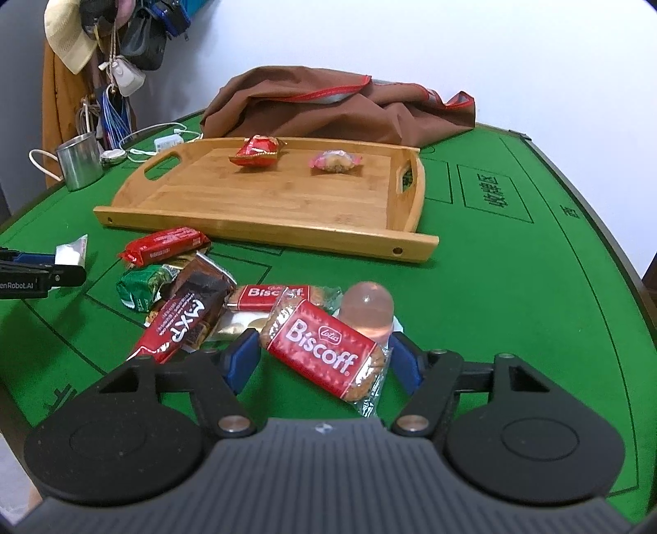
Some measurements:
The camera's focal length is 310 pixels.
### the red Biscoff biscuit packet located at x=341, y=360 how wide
About 3.1 centimeters across.

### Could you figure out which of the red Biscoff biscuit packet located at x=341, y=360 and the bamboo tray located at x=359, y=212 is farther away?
The bamboo tray lies farther out.

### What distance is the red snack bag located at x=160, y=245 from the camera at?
About 22.5 centimeters from the camera.

